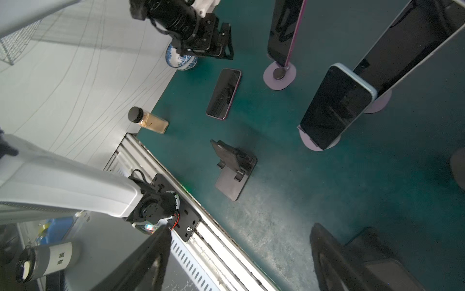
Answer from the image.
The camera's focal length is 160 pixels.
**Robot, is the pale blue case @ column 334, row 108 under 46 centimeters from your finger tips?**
Yep

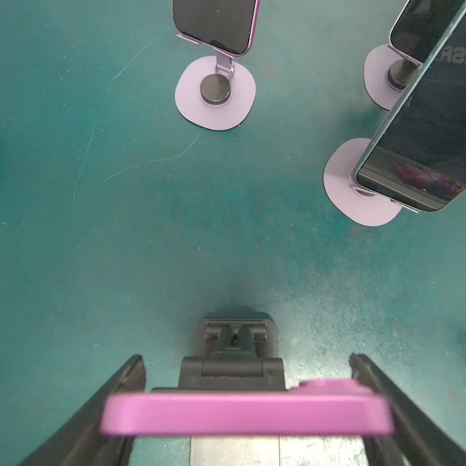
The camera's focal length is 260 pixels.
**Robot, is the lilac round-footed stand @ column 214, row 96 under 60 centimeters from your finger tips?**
Yep

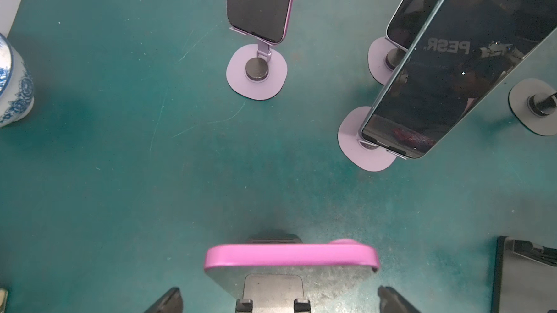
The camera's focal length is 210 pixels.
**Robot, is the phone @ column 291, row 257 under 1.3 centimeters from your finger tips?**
Nope

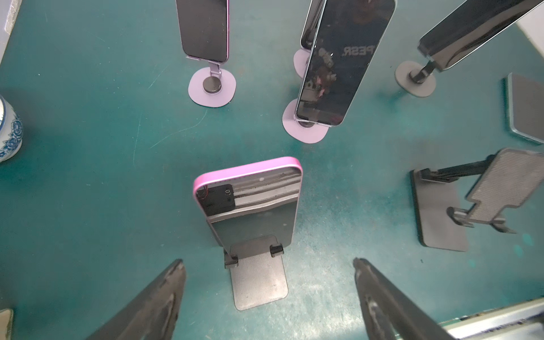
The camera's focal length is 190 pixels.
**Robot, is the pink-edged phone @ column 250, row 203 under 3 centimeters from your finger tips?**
Nope

